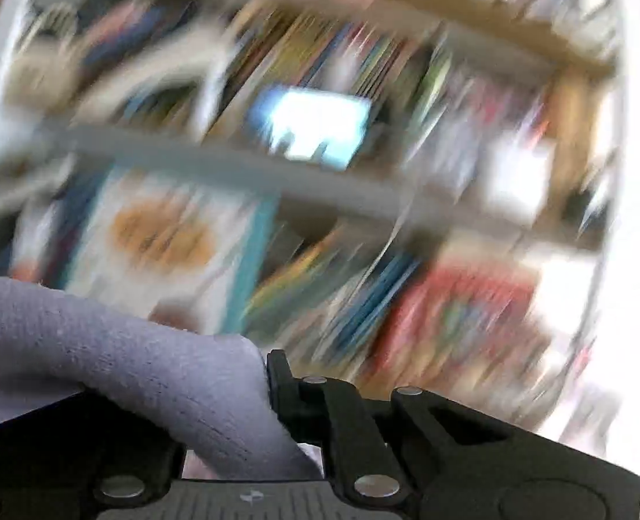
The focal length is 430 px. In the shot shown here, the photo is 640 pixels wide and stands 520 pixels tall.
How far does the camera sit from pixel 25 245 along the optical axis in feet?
1.641

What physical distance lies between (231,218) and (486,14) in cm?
46.9

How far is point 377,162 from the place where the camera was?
525 mm

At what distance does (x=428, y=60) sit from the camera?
49.5 centimetres

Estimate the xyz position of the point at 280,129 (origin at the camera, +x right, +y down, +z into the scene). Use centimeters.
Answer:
(-4.8, -16.6, 53.4)

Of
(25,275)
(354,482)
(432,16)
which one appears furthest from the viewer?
(432,16)

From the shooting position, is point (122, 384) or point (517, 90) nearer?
point (122, 384)

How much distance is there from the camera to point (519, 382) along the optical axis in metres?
0.618

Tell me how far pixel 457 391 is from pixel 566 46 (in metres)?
0.551

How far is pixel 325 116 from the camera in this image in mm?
528

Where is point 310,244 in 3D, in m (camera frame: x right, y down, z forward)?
(-0.013, -0.022, 0.599)

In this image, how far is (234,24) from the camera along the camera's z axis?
0.542 metres

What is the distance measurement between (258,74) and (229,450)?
580 mm

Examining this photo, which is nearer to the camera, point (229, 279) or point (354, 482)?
point (354, 482)

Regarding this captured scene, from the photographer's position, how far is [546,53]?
0.567 metres

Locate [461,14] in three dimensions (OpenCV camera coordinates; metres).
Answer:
(0.223, -0.354, 0.541)

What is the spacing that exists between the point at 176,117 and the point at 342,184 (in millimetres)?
256

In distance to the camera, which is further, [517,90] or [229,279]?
[517,90]

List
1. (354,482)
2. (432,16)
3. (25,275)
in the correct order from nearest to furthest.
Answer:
1. (354,482)
2. (25,275)
3. (432,16)

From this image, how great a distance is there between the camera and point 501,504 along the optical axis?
0.052 m

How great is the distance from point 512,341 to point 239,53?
22.86 inches

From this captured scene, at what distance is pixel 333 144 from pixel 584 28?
1.519 ft

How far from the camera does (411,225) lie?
2.178ft
